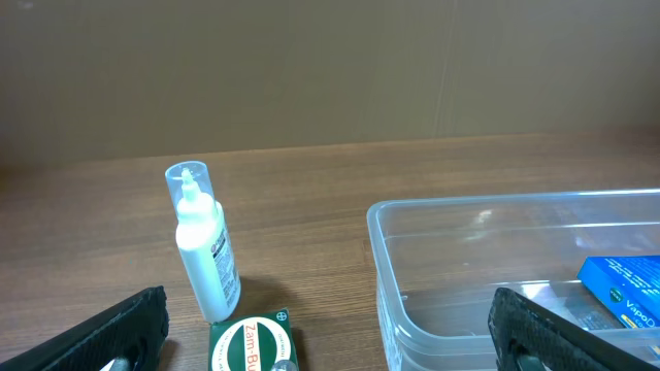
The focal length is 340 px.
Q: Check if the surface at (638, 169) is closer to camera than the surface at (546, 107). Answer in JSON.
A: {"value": true}
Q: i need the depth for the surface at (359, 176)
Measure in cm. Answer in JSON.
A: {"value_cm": 51.8}
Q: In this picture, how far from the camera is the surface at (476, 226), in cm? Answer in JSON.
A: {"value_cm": 28.1}
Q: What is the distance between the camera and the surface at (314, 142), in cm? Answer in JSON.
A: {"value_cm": 61.8}
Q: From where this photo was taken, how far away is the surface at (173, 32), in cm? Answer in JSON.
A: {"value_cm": 49.9}
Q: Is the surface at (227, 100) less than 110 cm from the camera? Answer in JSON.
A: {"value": true}
